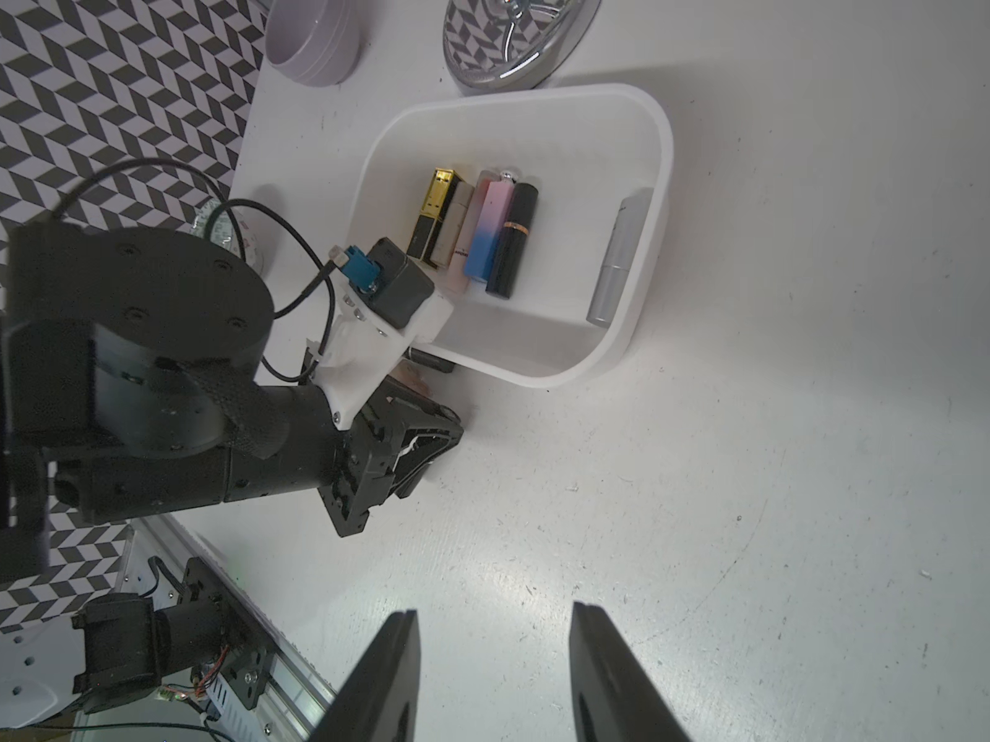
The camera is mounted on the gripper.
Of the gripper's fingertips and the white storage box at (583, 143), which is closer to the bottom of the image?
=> the gripper's fingertips
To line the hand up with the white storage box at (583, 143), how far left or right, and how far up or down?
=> right 7.3 centimeters and up 10.2 centimeters
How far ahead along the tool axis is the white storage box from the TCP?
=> 25.5 centimeters
